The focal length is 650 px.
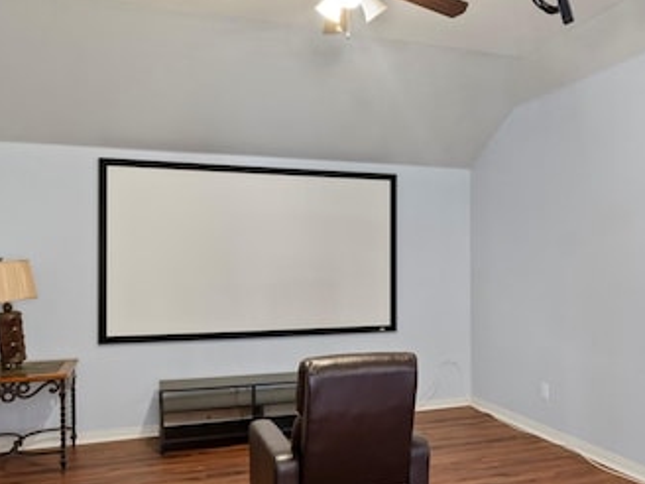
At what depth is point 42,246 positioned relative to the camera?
199 inches

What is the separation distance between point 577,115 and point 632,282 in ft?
4.31

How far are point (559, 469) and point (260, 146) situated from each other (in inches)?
131

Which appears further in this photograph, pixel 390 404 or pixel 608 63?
pixel 608 63

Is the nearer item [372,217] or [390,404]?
[390,404]

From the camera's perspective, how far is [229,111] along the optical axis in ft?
16.6

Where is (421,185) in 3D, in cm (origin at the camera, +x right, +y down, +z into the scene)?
(93, -51, 599)

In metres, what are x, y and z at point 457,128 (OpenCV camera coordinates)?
(1.17, -0.97, 5.59)

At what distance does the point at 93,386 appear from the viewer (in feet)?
16.8

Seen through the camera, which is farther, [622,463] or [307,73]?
[307,73]

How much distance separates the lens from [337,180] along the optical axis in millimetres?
5738

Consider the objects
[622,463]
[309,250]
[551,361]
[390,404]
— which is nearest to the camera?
[390,404]

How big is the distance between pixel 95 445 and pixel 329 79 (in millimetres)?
3211

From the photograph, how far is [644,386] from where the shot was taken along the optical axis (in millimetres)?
3850

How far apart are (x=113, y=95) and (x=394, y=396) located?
10.5 feet

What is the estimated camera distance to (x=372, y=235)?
582 cm

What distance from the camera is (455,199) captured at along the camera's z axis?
609 cm

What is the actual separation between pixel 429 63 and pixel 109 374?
337 centimetres

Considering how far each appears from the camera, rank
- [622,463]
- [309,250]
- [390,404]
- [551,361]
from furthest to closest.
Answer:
[309,250]
[551,361]
[622,463]
[390,404]

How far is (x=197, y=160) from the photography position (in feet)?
17.7

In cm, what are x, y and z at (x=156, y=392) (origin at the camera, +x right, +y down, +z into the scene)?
(-128, 118, 524)

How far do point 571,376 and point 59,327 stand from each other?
3789 mm

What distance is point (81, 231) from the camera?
5149 millimetres
